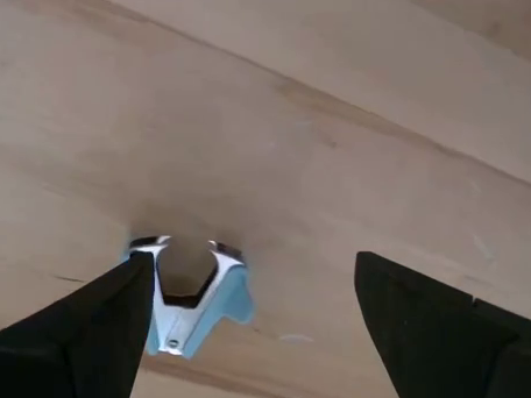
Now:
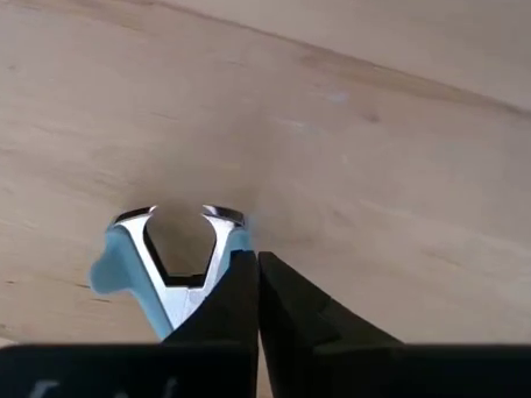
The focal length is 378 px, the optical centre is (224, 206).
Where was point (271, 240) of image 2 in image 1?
[240, 243]
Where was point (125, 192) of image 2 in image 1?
[110, 195]
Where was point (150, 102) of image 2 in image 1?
[140, 113]
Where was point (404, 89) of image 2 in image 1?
[358, 122]
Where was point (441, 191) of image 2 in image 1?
[381, 208]
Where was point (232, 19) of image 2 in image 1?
[220, 46]
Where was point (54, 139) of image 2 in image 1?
[42, 139]
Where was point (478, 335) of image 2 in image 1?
hidden
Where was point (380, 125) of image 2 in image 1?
[337, 150]
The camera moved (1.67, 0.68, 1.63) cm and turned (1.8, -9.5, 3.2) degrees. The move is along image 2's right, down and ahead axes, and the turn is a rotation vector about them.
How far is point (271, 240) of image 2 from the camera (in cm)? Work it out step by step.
Match in image 1: (240, 243)
Lens distortion: small
Corrected for the turn = (240, 243) rotated by (-1.8, 9.5, -3.2) degrees = (306, 253)
Parallax in x = 306 - 271 = 35 px
Pixels from centre = 306 - 224 = 82 px
Depth = (focal length * move right - pixels from centre * move ahead) / parallax = (378 * 1.67 - 82 * 1.63) / 35 = (631.26 - 133.66) / 35 = 497.6 / 35 = 14.2 cm
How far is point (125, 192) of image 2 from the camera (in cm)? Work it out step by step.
Match in image 1: (110, 195)
Lens distortion: small
Corrected for the turn = (110, 195) rotated by (-1.8, 9.5, -3.2) degrees = (176, 212)
Parallax in x = 176 - 125 = 51 px
Pixels from centre = 176 - 224 = -48 px
Depth = (focal length * move right - pixels from centre * move ahead) / parallax = (378 * 1.67 - (-48) * 1.63) / 51 = (631.26 - (-78.24)) / 51 = 709.5 / 51 = 13.9 cm
